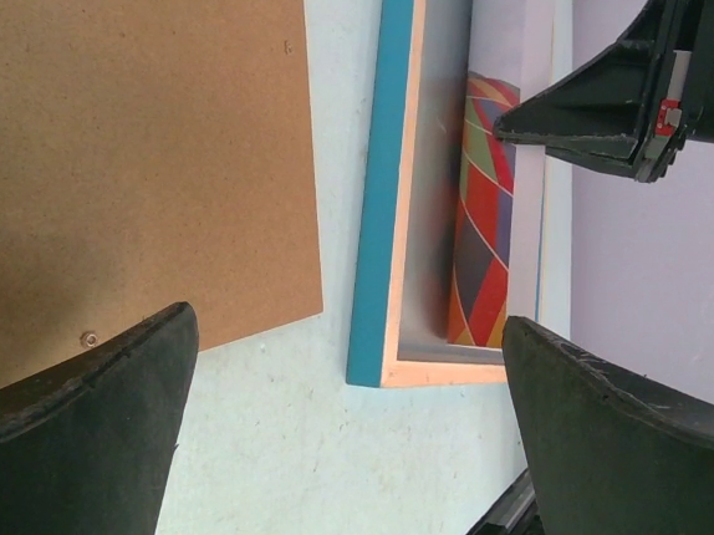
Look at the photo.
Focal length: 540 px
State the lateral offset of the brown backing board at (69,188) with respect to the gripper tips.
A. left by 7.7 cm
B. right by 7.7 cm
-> A.
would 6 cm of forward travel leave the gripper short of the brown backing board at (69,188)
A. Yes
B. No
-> B.
